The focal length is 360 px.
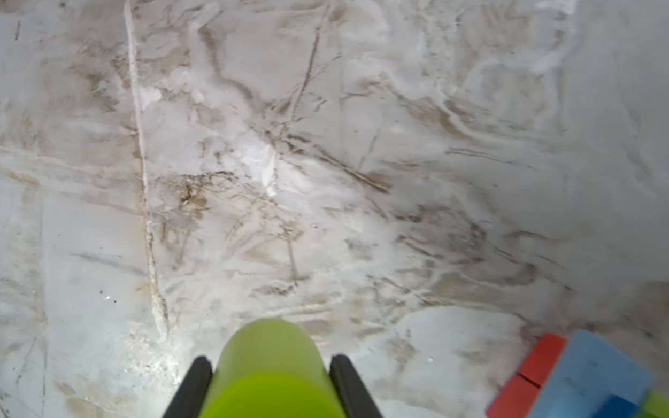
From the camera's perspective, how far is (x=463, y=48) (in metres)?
0.267

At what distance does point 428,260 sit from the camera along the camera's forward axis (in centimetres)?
25.2

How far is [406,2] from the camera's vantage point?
267mm

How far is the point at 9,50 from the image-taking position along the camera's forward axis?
243mm

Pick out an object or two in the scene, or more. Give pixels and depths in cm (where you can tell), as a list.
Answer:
- lime cylinder [274, 406]
- wood block tower [587, 406]: 20.6 cm

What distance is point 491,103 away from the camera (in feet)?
0.866

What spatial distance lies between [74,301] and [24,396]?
6.6 centimetres

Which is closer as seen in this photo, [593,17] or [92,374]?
[92,374]

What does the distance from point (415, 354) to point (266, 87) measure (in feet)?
0.637

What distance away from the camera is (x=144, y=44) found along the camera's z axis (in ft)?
0.823

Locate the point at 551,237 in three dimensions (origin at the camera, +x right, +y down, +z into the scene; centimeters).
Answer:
(13.3, 1.5, 25.9)

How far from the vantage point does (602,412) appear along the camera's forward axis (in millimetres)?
203

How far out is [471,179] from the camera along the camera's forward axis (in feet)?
0.848

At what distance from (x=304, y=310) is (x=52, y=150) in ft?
0.719

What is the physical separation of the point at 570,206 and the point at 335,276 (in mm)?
156

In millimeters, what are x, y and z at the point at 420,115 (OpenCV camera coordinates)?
(57, -62, 260)

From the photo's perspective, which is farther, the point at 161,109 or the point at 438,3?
the point at 438,3

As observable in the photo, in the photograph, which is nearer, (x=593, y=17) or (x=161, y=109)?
(x=161, y=109)
